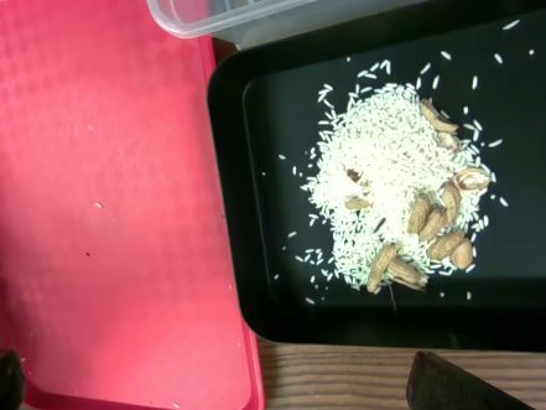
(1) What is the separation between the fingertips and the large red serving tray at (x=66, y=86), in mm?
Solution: 311 millimetres
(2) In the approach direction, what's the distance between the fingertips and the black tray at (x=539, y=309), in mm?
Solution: 125 millimetres
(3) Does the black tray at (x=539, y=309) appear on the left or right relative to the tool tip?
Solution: right
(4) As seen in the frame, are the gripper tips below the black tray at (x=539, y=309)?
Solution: yes
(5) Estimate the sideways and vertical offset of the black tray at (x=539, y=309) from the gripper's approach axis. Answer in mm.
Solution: 193 millimetres to the right; 75 millimetres down
